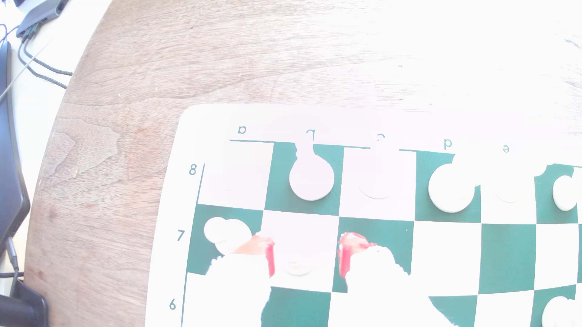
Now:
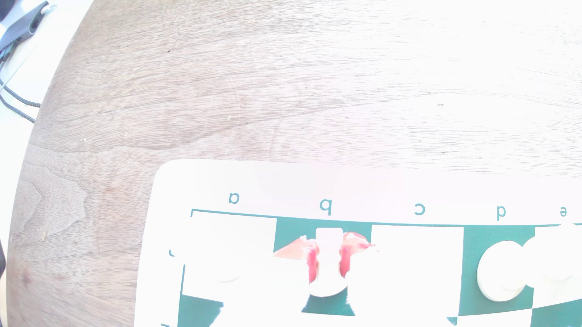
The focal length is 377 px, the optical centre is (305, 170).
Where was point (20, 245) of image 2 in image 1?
[50, 185]
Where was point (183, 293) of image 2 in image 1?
[198, 203]
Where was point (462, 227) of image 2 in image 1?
[415, 152]
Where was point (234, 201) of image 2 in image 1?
[242, 131]
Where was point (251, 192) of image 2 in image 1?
[255, 125]
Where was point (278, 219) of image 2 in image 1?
[275, 143]
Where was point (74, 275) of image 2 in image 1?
[103, 202]
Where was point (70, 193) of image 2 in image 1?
[104, 136]
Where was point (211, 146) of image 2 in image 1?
[226, 95]
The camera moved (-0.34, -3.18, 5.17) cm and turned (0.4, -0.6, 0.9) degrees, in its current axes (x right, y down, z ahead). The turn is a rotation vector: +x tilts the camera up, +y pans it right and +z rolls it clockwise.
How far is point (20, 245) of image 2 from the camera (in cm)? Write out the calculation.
In image 1: (50, 185)
Lens distortion: too large to triangulate
Estimated depth ≈ 16.0 cm
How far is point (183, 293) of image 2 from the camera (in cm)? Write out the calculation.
In image 1: (198, 203)
Lens distortion: too large to triangulate
Estimated depth ≈ 14.1 cm
